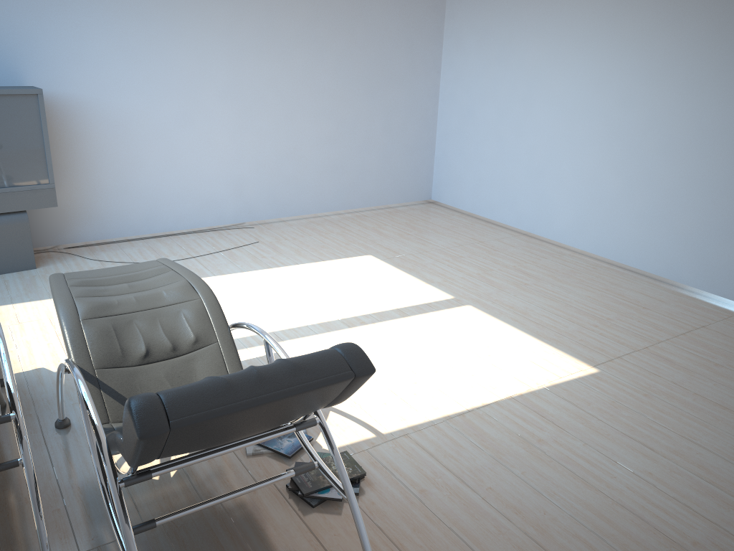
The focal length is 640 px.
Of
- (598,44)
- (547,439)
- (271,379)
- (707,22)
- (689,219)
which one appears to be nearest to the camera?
(271,379)

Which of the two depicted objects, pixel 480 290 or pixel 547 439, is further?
pixel 480 290

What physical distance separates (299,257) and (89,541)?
360cm

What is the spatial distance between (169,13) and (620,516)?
17.6 feet

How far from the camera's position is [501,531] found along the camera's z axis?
8.64ft

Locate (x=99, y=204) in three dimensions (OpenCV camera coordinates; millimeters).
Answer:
(-2481, -656, 5907)

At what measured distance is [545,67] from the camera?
632 cm

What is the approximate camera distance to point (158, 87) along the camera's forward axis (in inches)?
232

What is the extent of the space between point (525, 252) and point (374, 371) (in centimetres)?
458

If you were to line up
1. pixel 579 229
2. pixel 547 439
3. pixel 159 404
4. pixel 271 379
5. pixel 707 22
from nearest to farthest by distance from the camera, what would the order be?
pixel 159 404 → pixel 271 379 → pixel 547 439 → pixel 707 22 → pixel 579 229

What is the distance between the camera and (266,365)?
6.32 feet

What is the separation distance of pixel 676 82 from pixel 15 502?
17.7 ft

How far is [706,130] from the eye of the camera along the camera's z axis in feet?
16.7

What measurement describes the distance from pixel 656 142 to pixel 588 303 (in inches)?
62.9

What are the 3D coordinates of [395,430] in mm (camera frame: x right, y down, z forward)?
(147, 803, 3291)

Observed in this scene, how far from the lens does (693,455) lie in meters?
3.19

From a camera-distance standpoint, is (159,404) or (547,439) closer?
(159,404)

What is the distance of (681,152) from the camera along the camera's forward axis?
530 centimetres

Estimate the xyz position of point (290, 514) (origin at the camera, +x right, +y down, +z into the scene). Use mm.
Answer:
(-322, 1007, 2678)

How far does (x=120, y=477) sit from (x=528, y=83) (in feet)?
18.5

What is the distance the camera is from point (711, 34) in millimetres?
4946

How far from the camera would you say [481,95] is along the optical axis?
23.3 feet

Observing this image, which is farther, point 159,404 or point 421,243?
point 421,243
